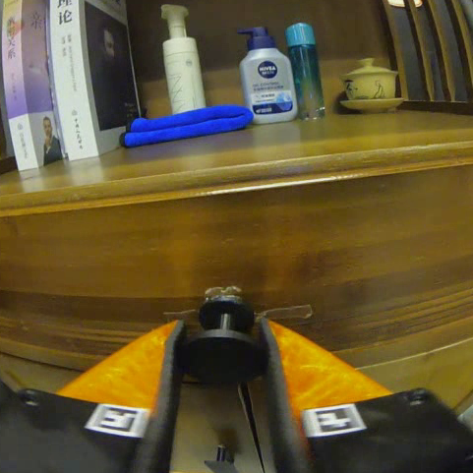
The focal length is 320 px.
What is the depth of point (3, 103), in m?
0.302
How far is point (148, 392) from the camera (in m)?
0.081
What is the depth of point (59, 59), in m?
0.256
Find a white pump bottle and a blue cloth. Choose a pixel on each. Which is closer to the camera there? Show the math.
White pump bottle: pixel (184, 78), depth: about 35.0 cm
Blue cloth: pixel (197, 127), depth: about 30.8 cm
Depths: 30.8 < 35.0
Closer to the camera: blue cloth
